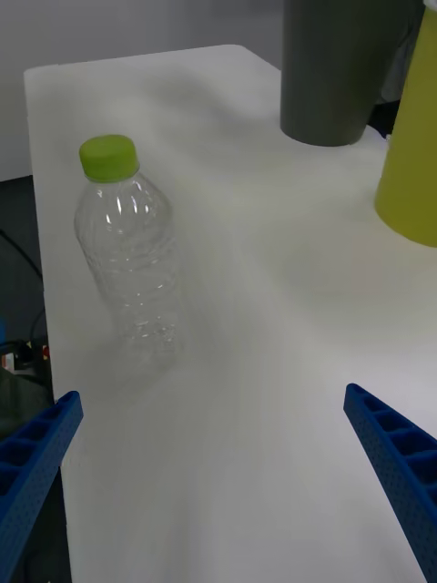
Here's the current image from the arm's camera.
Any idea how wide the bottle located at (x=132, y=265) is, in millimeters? 58 millimeters
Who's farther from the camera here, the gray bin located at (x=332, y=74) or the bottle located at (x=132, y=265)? The gray bin
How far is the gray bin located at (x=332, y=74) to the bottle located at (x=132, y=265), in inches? 19.3 inches
